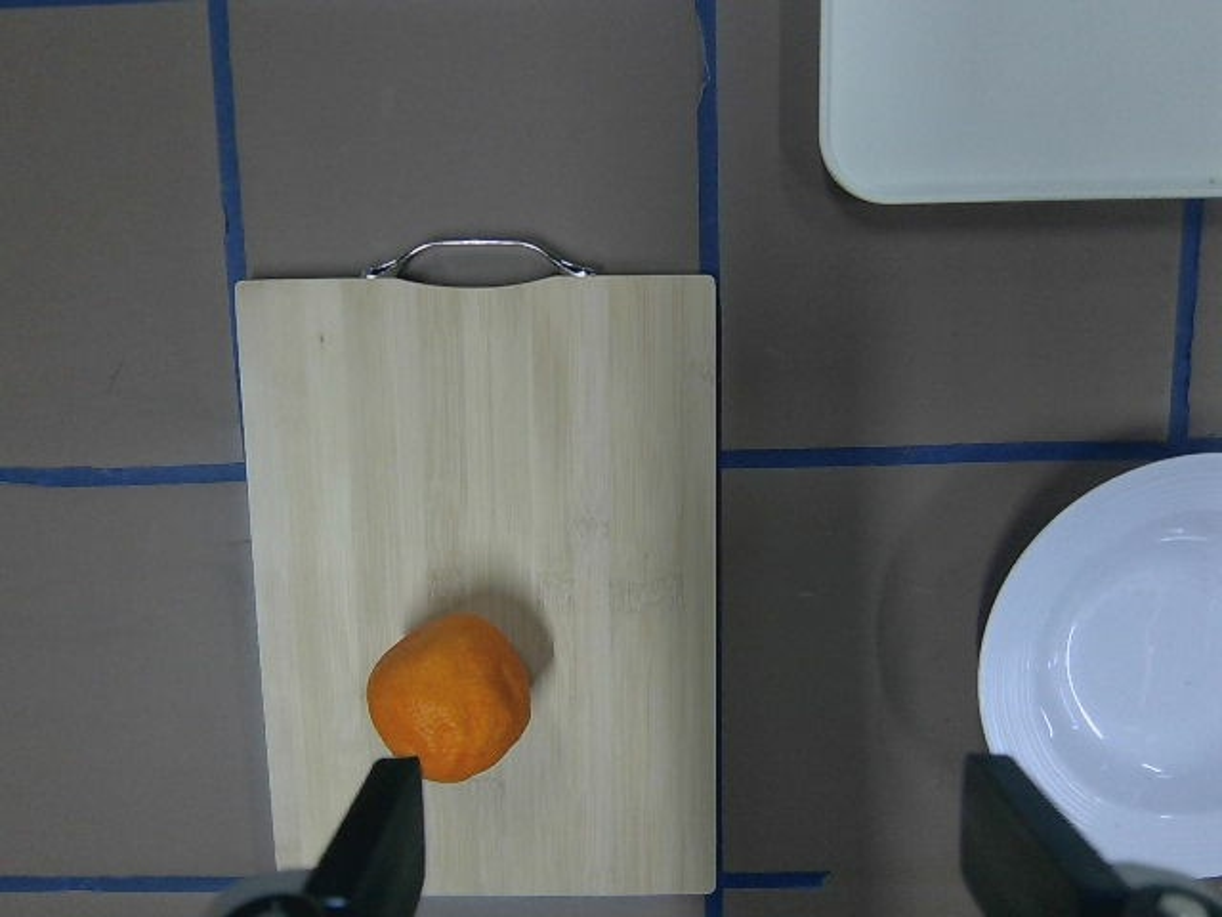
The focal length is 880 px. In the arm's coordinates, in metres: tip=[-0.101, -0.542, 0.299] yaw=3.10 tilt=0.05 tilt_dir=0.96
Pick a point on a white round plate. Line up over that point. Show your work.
White round plate: at (1100, 654)
Going straight down, the gripper lands at: (656, 490)
Offset right in the picture: about 0.233 m
Offset up in the picture: about -0.090 m
Picture right, in the arm's axes = (cos(yaw), sin(yaw)) = (cos(3.10), sin(3.10)) = (-0.999, 0.042)
Picture up, in the arm's axes = (-sin(yaw), cos(yaw)) = (-0.042, -0.999)
Move = offset right * picture right + offset up * picture up = 0.233 * (-0.999, 0.042) + (-0.090) * (-0.042, -0.999) = (-0.229, 0.100) m
New position = tip + move = (-0.101, -0.542) + (-0.229, 0.100) = (-0.330, -0.442) m
Distance to move = sqrt((-0.229)^2 + 0.100^2) = 0.250 m
Lined up already (within 0.02 m)? 0.250 >= 0.02, so no
